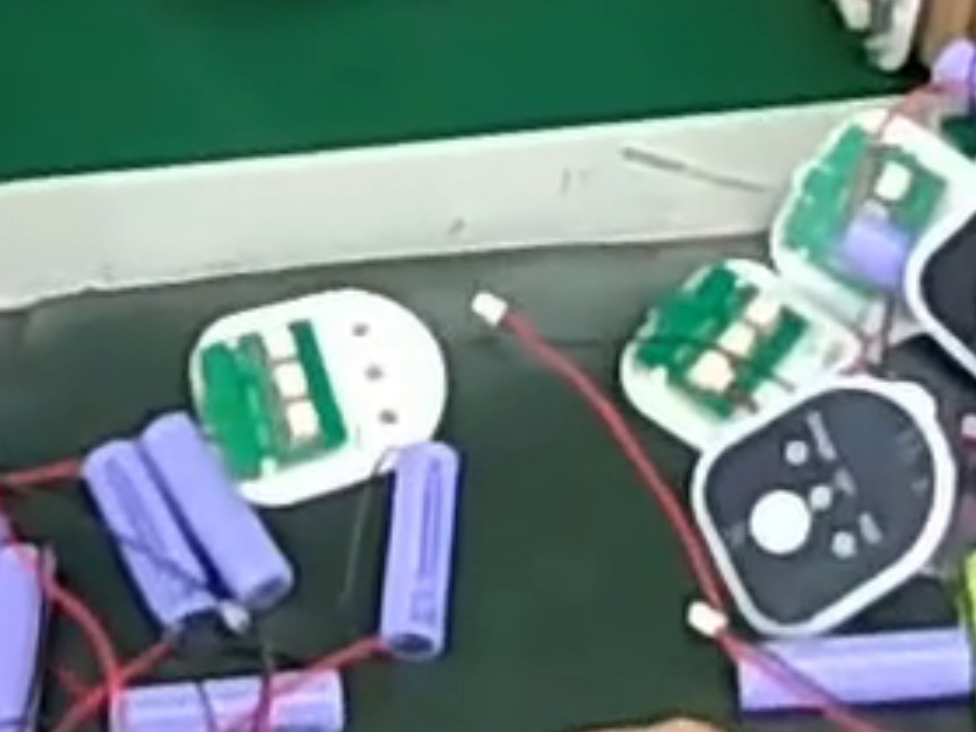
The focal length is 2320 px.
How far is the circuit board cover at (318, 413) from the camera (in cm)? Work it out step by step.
Edges: (199, 426), (443, 353)
Physical size: about 6.2 cm
Size in pixels = sqrt((443 - 199)^2 + (426 - 353)^2) = 255 px
Depth = focal length * physical size / size in pixels = 2320 * 6.2 / 255 = 56.4 cm
